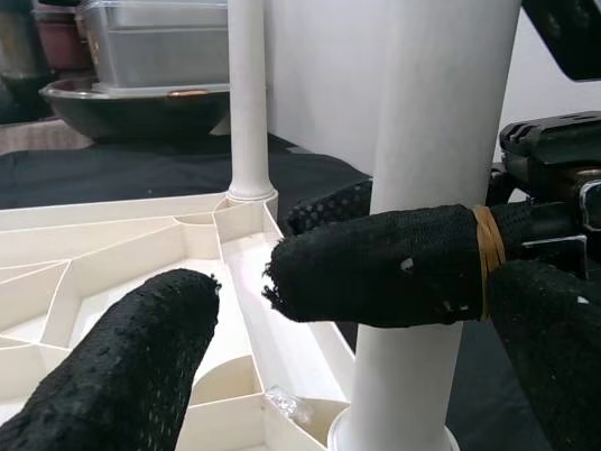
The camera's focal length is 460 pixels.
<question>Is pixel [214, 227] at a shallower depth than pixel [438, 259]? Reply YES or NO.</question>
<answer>NO</answer>
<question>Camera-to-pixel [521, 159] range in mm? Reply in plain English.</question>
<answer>Pixel [521, 159] sits 136 mm from the camera.</answer>
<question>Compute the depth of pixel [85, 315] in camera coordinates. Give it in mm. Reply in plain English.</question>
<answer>The range from the camera to pixel [85, 315] is 315 mm.</answer>
